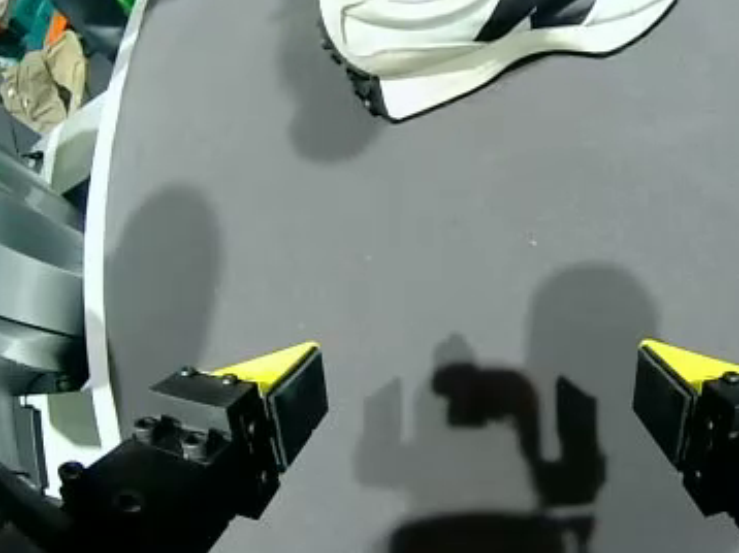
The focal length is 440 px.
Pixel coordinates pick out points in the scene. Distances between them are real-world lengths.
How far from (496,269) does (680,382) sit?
16.7cm

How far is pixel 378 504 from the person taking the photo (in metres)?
0.237

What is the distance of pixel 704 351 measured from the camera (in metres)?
0.191

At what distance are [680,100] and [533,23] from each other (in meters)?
0.116

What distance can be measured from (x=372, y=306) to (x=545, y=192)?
124 mm

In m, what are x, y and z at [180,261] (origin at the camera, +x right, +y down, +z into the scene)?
(-0.148, -0.006, 0.319)

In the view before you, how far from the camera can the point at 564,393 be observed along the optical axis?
216 mm

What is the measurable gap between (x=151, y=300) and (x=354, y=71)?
233 mm

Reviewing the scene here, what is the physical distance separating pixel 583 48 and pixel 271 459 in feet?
0.958

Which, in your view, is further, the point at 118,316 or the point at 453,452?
the point at 118,316

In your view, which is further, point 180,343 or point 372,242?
point 180,343

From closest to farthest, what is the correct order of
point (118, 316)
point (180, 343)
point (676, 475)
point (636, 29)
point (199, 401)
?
point (199, 401) < point (676, 475) < point (636, 29) < point (180, 343) < point (118, 316)

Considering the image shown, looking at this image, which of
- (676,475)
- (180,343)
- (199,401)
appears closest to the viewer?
(199,401)

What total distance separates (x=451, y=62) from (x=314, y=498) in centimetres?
28.4

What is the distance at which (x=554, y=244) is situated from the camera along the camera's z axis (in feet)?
0.762

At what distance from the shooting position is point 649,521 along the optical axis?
0.183m

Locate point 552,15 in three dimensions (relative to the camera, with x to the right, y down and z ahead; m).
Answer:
(0.106, -0.159, 0.215)

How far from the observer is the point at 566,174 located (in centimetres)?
23.7

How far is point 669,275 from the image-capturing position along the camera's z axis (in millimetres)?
206

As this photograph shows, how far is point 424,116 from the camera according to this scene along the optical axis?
27.6 cm

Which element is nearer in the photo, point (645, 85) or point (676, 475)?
point (676, 475)

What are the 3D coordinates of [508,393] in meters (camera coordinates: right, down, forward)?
(0.072, 0.066, 0.226)

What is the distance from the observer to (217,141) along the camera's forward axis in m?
0.332
